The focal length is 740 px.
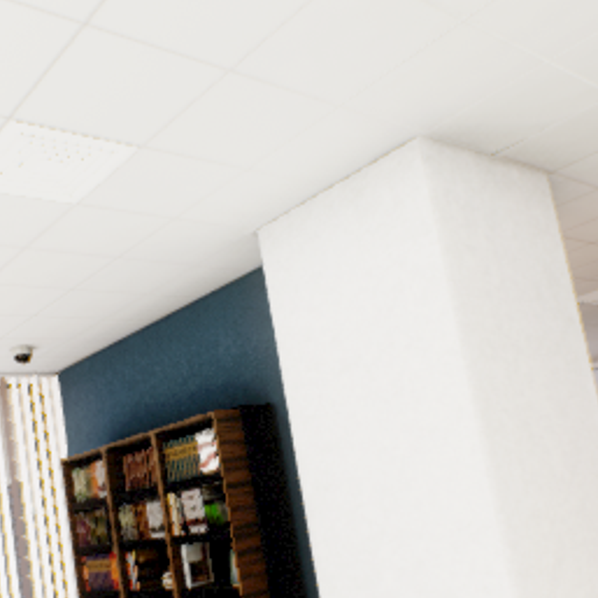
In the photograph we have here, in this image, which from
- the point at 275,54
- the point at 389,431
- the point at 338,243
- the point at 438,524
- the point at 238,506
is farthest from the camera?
the point at 238,506

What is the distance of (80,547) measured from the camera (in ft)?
16.0

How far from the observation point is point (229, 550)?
14.2ft

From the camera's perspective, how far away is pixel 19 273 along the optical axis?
3664 mm

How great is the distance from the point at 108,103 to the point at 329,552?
6.92 ft

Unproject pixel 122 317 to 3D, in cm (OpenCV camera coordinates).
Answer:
(-117, 14, 479)

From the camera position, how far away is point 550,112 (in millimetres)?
3183

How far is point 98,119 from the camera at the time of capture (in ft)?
8.18

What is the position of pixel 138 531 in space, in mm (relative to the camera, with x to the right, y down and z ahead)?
(-1014, 1466, 4412)

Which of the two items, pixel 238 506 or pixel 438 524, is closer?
pixel 438 524

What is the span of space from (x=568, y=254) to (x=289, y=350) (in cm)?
266

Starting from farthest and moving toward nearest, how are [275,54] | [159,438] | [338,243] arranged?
[159,438], [338,243], [275,54]

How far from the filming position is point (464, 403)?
2886mm

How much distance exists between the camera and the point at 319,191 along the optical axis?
346 cm

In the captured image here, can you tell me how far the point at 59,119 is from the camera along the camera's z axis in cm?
244

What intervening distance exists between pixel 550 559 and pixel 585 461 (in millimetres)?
567

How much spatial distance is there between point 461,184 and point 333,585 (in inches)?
71.1

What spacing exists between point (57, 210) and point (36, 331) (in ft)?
6.19

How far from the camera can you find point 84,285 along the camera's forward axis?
4027 mm

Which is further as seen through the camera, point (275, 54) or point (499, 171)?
point (499, 171)

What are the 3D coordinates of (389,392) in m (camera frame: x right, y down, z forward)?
(0.36, 0.41, 3.13)

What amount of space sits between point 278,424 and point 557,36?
2.34 metres

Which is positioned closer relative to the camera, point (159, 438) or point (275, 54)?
point (275, 54)
